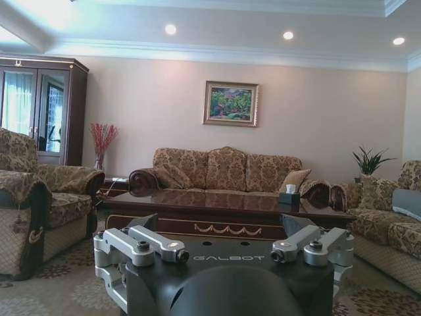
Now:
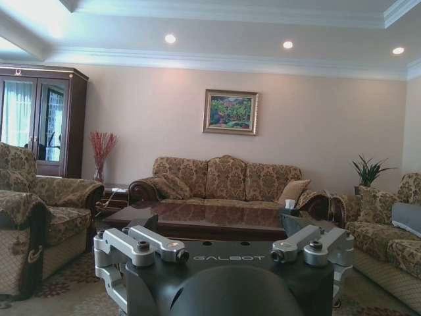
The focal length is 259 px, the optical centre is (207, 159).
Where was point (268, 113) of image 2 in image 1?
[268, 105]
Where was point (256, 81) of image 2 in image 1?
[257, 73]
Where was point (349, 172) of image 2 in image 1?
[349, 162]
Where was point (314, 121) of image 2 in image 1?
[315, 112]
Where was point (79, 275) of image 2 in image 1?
[80, 259]
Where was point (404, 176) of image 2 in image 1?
[405, 164]
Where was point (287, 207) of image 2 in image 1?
[288, 191]
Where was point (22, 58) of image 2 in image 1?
[23, 49]
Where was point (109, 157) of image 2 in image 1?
[109, 149]
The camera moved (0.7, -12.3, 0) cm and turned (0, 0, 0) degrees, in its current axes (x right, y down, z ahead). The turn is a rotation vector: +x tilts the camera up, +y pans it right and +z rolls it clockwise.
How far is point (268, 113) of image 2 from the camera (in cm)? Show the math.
In image 1: (268, 105)
Lens distortion: small
With the camera's turn undone = (268, 105) rotated by (0, 0, 0) degrees = (268, 105)
Disparity in y = 105 - 113 = -8 px, too small to triangulate
Depth by eye ≈ 380.6 cm
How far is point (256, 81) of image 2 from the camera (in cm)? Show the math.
In image 1: (257, 73)
Lens distortion: small
With the camera's turn undone = (257, 73) rotated by (0, 0, 0) degrees = (257, 73)
Disparity in y = 73 - 81 = -8 px, too small to triangulate
Depth by eye ≈ 381.1 cm
